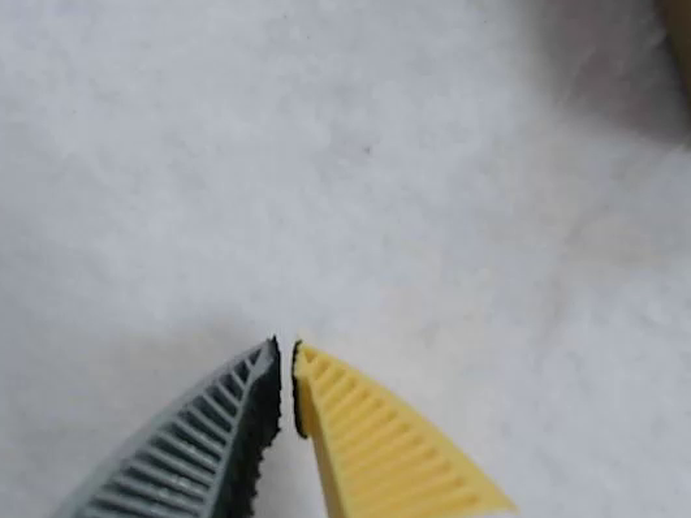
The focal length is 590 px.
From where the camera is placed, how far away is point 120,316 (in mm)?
161

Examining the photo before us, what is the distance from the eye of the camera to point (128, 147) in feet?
0.547

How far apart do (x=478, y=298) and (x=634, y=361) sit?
0.140 ft

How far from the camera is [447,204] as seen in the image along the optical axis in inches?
6.43

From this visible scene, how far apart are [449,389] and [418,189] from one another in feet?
0.180

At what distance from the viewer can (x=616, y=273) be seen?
0.161 m

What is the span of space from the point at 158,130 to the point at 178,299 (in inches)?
1.95

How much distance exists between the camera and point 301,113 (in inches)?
6.57

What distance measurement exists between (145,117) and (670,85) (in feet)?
0.488

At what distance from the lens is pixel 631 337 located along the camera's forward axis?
0.159 m

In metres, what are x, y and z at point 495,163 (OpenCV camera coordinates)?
(0.041, -0.027, 0.165)

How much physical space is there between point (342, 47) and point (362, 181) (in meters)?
0.040

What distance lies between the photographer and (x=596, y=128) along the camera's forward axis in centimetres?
16.6

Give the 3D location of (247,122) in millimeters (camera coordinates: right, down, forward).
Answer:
(-28, -39, 167)

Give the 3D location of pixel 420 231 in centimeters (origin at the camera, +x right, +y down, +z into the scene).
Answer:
(2.1, -0.8, 16.3)

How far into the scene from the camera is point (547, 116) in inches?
6.54

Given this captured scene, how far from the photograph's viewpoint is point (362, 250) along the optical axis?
162mm

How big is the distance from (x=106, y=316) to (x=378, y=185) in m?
0.084
